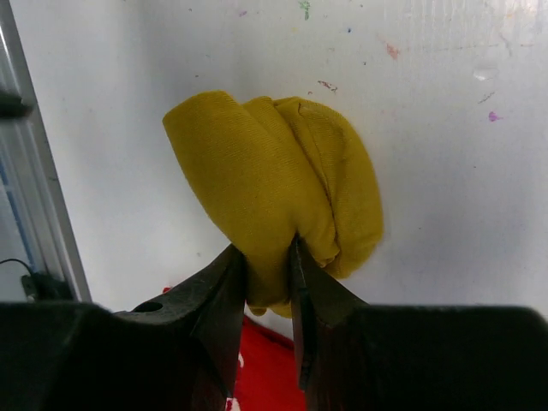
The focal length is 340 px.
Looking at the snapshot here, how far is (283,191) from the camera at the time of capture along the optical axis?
12.1cm

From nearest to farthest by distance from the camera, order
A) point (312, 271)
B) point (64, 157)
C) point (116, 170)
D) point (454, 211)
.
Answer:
point (312, 271), point (454, 211), point (116, 170), point (64, 157)

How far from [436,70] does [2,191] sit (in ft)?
1.177

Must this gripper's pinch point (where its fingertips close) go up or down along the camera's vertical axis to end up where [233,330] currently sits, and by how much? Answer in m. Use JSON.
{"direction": "down", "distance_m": 0.023}

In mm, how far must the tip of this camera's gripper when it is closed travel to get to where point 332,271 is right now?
31

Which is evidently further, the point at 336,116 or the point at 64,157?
the point at 64,157

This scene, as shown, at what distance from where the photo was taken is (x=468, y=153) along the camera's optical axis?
0.119m

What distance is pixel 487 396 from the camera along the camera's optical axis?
28 mm

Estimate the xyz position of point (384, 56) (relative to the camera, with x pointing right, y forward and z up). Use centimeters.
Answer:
(3.8, 12.2, 5.4)

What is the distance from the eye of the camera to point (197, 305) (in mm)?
76

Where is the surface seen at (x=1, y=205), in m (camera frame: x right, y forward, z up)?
(-0.260, 0.310, -0.001)

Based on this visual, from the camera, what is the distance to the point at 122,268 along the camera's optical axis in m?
0.252

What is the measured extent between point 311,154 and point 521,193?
74mm

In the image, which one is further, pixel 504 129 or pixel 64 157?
pixel 64 157

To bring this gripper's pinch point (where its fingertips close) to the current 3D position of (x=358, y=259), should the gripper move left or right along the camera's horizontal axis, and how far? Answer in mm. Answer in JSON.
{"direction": "right", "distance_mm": 38}

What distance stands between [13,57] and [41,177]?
0.088 metres

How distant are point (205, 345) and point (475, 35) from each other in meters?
0.121

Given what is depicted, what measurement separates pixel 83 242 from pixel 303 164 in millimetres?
224

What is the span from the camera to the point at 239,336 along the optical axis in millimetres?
124

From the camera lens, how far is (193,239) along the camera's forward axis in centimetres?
20.3

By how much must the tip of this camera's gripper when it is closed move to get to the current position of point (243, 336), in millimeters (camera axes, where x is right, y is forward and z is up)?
(-16, 43, -58)

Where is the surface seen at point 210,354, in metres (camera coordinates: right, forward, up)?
(-0.016, 0.077, -0.035)

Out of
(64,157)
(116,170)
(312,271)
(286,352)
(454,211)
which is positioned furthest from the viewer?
(64,157)

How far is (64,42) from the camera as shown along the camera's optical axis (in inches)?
8.16

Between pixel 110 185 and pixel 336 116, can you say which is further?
pixel 110 185

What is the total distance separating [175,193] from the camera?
19.9cm

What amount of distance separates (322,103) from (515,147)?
7.1 cm
